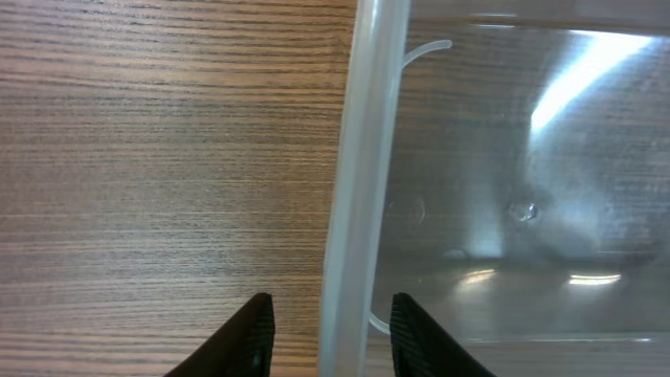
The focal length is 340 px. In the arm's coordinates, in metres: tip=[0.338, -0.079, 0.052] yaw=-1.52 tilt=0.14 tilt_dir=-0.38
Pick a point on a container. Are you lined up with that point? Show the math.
Container: pixel (500, 218)
Spot straight below the gripper: (325, 217)
Error right in the image ~ 0.084 m
Error up in the image ~ -0.002 m
Image right, in the arm's axes = (cos(yaw), sin(yaw)) = (cos(-1.52), sin(-1.52)) = (0.051, -0.999)
Image up, in the arm's axes = (-sin(yaw), cos(yaw)) = (0.999, 0.051)
Move = error right * image right + error up * image up = 0.084 * (0.051, -0.999) + (-0.002) * (0.999, 0.051) = (0.002, -0.084) m
New position = tip + move = (0.338, -0.079) + (0.002, -0.084) = (0.340, -0.163) m
Distance to move = sqrt(0.002**2 + (-0.084)**2) = 0.084 m
Lined up (within 0.02 m)? 0.084 >= 0.02, so no
